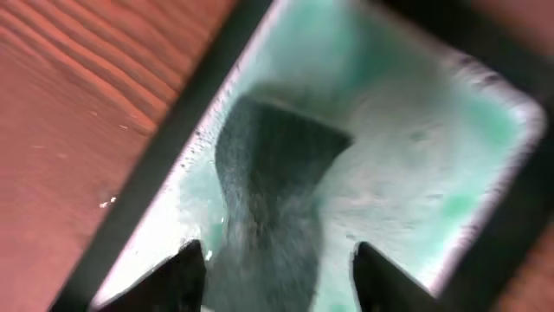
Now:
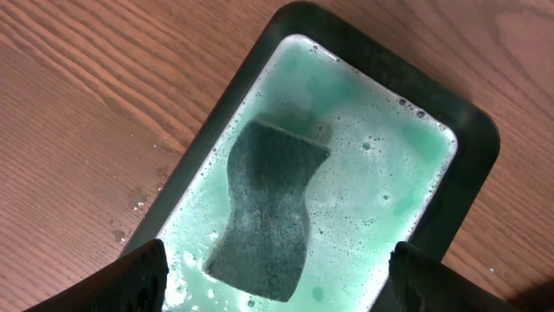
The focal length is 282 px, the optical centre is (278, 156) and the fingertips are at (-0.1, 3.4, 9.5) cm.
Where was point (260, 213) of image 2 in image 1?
[257, 225]
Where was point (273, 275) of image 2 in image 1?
[279, 306]
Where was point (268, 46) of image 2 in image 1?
out of view
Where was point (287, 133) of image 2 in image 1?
[292, 114]
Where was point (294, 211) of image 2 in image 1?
[302, 220]
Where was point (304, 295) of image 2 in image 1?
out of view
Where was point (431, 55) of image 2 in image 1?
out of view
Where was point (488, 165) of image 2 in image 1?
out of view
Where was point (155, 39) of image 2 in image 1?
out of view
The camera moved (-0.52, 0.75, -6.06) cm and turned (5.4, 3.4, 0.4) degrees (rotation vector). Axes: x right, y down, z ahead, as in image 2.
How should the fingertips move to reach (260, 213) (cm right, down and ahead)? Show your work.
Match in image 1: (257, 225)
Lens distortion: small
Without the rotation = (257, 225) rotated by (-5.4, -3.4, -0.4) degrees = (240, 255)
Shift in y = 255 - 213 = 42 px
Pixels from centre = 255 - 156 = 99 px
Depth = (focal length * move down - pixels from centre * move ahead) / shift = (282 * 0.75 - 99 * (-6.06)) / 42 = (211.5 - (-599.94)) / 42 = 811.44 / 42 = 19.3 cm
Right of the camera = (x - centre x) * depth / focal length = (260 - 278) * 19.3 / 282 = -1.2 cm
Down from the camera = (y - centre y) * depth / focal length = (213 - 156) * 19.3 / 282 = 3.9 cm
Offset = (right, down, depth) - fingertips = (-1.2, 3.9, 19.3) - (-0.1, 3.4, 9.5) = (-1.1, 0.5, 9.8) cm
Would the fingertips close on that exact spot? no
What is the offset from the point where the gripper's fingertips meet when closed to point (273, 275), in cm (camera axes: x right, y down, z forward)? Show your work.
Match in image 1: (279, 306)
Lens distortion: small
Without the rotation = (279, 306) rotated by (-5.4, -3.4, -0.4) degrees = (263, 342)
Shift in y = 342 - 275 = 67 px
Pixels from centre = 342 - 156 = 186 px
Depth = (focal length * move down - pixels from centre * move ahead) / shift = (282 * 0.75 - 186 * (-6.06)) / 67 = (211.5 - (-1127.16)) / 67 = 1338.66 / 67 = 20.0 cm
Right of the camera = (x - centre x) * depth / focal length = (273 - 278) * 20.0 / 282 = -0.4 cm
Down from the camera = (y - centre y) * depth / focal length = (275 - 156) * 20.0 / 282 = 8.4 cm
Offset = (right, down, depth) - fingertips = (-0.4, 8.4, 20.0) - (-0.1, 3.4, 9.5) = (-0.3, 5.0, 10.5) cm
Would the fingertips close on that exact spot? no
